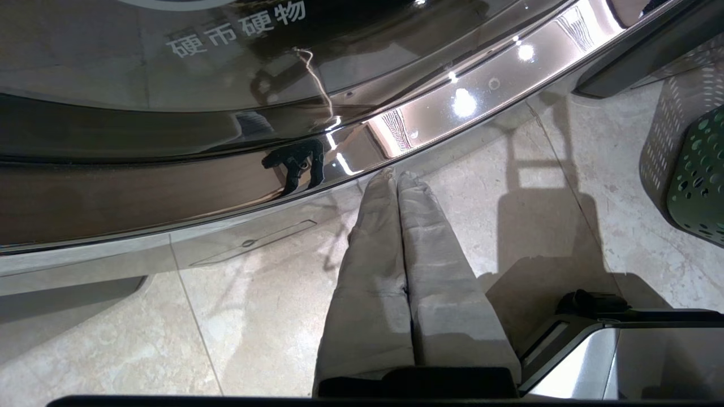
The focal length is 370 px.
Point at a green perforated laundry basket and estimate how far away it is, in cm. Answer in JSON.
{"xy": [694, 198], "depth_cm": 56.6}
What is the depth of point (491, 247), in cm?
62.9
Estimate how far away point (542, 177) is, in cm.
64.3
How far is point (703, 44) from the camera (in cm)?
53.2
